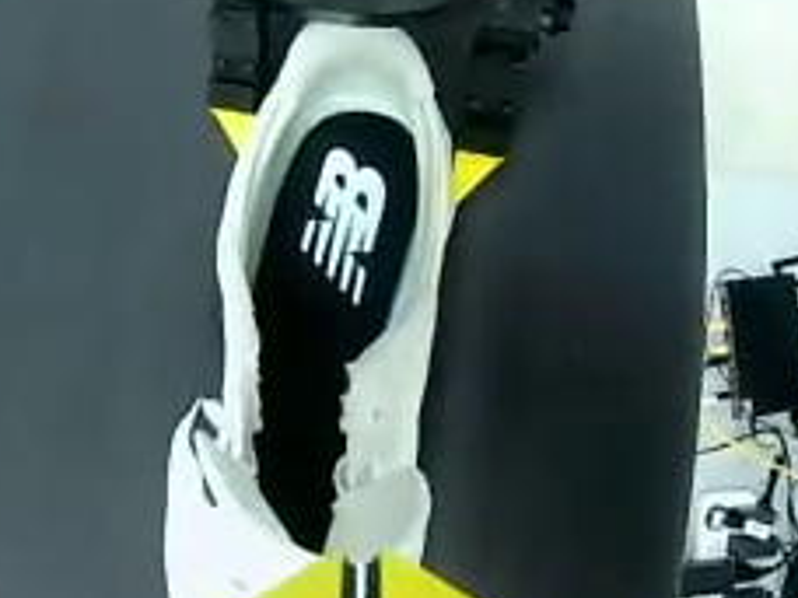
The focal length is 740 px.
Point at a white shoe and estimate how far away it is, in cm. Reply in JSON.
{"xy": [341, 190], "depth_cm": 30.3}
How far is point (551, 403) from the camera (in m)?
0.328
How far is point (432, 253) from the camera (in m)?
0.259
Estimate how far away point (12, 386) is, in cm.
33.4
